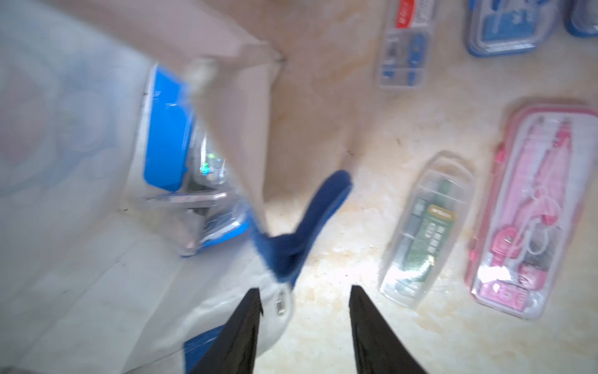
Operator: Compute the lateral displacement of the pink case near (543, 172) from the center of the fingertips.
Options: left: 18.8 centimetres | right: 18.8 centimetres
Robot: right: 18.8 centimetres
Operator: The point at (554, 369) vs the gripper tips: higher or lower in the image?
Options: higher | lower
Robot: lower
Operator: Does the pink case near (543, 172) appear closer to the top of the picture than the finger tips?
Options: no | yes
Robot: yes
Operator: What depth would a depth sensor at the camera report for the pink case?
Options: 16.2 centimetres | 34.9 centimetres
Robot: 16.2 centimetres
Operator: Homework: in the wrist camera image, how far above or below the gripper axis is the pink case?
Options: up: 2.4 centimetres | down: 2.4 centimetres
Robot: up: 2.4 centimetres
